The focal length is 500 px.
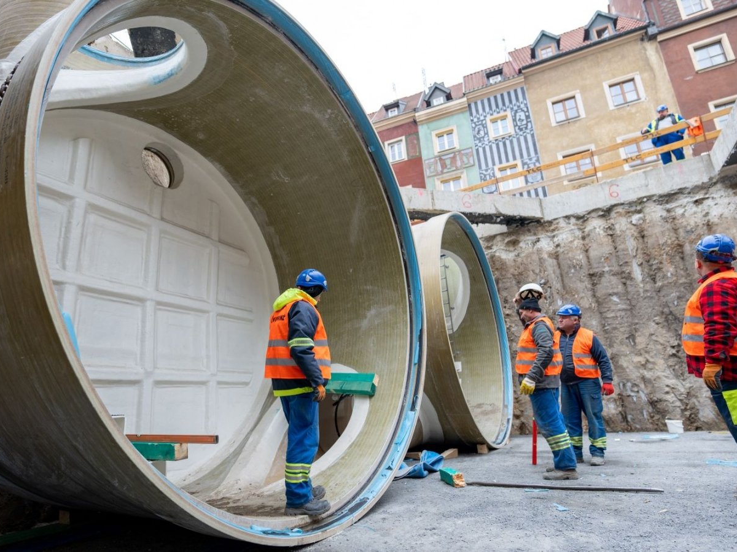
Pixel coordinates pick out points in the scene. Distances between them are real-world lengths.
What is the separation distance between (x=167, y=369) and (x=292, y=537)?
1985 millimetres

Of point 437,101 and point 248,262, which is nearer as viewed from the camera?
point 248,262

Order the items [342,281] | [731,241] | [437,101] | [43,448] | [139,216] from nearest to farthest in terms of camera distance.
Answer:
[43,448]
[731,241]
[139,216]
[342,281]
[437,101]

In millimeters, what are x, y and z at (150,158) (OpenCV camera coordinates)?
(-1999, -1076, 4454)

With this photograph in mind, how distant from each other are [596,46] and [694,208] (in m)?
14.9

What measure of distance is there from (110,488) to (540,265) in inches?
324

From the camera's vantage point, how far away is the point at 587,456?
5316 millimetres

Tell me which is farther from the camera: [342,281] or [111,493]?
[342,281]

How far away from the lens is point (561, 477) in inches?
162

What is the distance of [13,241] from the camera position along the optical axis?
167 centimetres

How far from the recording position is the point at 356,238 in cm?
467

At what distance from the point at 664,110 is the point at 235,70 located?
9.80 meters

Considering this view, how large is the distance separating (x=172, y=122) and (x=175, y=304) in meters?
1.59

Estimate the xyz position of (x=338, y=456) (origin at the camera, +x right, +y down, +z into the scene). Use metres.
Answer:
(-0.24, 1.38, 3.87)

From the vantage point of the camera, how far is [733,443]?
5.66 meters

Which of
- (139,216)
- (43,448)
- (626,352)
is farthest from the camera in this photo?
(626,352)

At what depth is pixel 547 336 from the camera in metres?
4.34

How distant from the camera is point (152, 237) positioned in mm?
4123

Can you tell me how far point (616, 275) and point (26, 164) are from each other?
8700 millimetres

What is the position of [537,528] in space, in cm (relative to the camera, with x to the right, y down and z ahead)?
(90, 136, 279)

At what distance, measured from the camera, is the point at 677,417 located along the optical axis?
7.67m

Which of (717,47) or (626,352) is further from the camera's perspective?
(717,47)

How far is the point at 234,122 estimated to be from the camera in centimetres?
432
